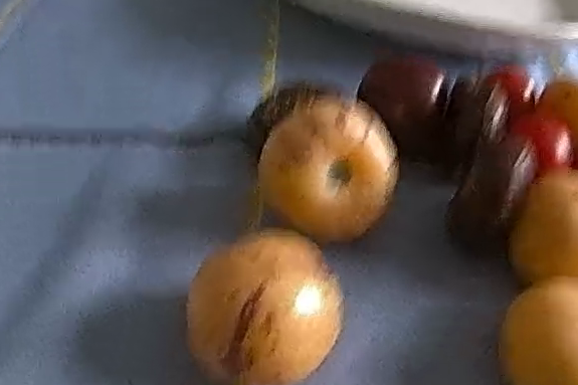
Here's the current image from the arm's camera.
For the tan fruit located at (265, 298), the width is 1.7 inches.
